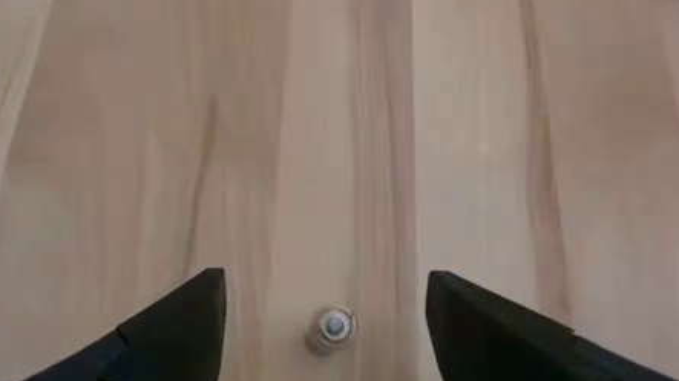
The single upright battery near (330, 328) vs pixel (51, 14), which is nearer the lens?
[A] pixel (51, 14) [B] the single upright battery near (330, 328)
[B] the single upright battery near (330, 328)
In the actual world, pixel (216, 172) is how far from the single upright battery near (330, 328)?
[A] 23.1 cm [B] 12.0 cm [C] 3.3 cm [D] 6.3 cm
[D] 6.3 cm
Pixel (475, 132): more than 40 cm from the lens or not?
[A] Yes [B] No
[B] No
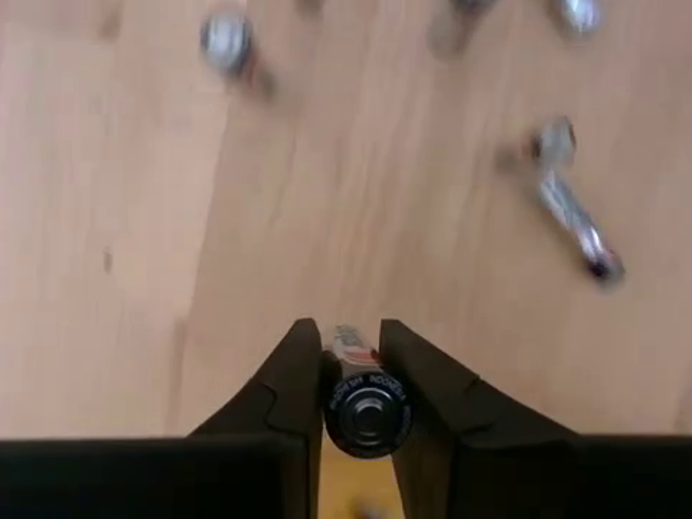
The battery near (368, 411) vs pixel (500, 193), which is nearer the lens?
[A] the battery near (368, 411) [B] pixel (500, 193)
[A] the battery near (368, 411)
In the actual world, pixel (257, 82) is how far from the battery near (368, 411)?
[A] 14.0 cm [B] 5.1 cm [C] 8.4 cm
[A] 14.0 cm
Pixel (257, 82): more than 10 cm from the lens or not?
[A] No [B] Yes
[B] Yes
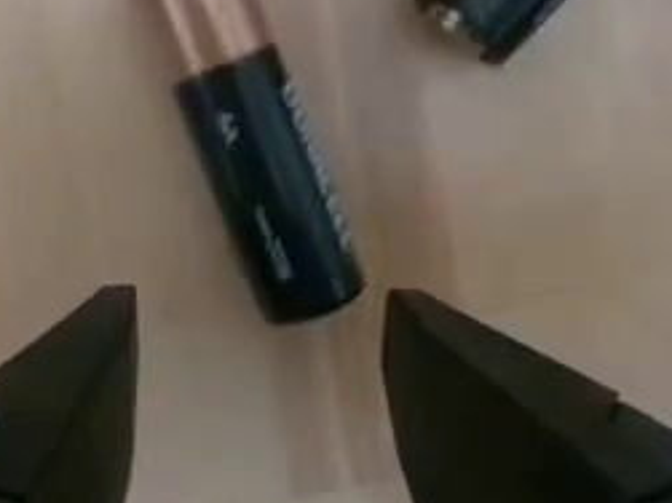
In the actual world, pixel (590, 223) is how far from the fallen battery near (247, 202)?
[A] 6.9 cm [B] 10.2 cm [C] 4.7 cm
[C] 4.7 cm
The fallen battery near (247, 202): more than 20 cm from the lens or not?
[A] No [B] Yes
[A] No
